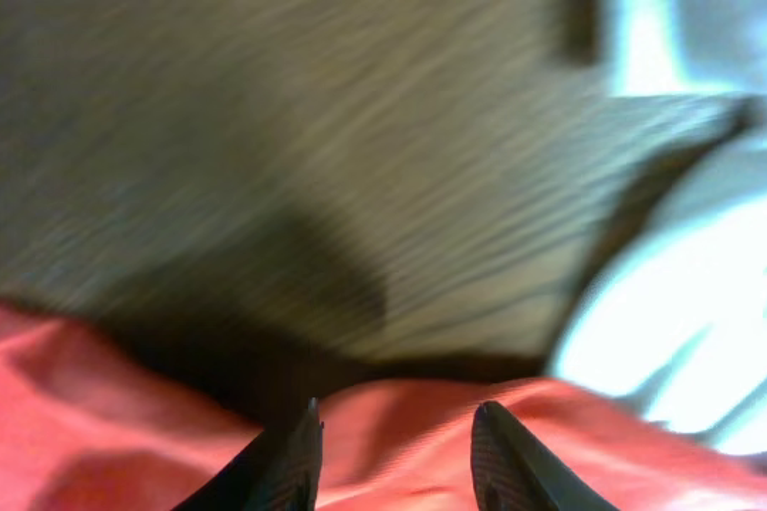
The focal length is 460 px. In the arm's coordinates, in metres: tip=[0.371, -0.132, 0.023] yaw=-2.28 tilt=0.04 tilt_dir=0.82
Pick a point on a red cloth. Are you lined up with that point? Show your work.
Red cloth: pixel (78, 435)
Going straight down, the gripper lands at: (399, 333)
Gap right in the image ≈ -0.100 m
Gap up in the image ≈ -0.041 m
Image right, in the arm's axes = (cos(yaw), sin(yaw)) = (cos(-2.28), sin(-2.28)) = (-0.651, -0.759)
Image up, in the arm's axes = (-sin(yaw), cos(yaw)) = (0.759, -0.651)
Move = gap right × image right + gap up × image up = -0.100 × (-0.651, -0.759) + (-0.041) × (0.759, -0.651) = (0.034, 0.103) m
New position = tip + move = (0.371, -0.132) + (0.034, 0.103) = (0.405, -0.029) m
Distance to move = √(0.034² + 0.103²) = 0.108 m
Lined up (within 0.02 m)? 0.108 ≥ 0.02, so no
